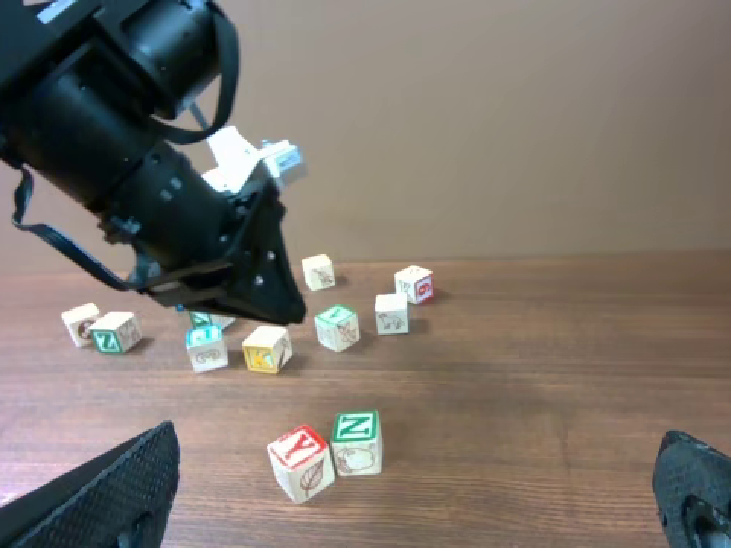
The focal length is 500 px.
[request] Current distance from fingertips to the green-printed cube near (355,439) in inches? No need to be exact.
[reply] Approx. 10 inches.
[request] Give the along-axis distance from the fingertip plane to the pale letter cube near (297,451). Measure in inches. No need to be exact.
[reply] Approx. 7 inches.
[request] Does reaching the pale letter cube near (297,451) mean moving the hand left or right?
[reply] Left.
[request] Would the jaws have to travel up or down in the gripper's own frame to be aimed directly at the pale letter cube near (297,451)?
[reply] Down.
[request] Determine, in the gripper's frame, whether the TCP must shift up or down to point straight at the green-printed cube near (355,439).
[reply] Down.
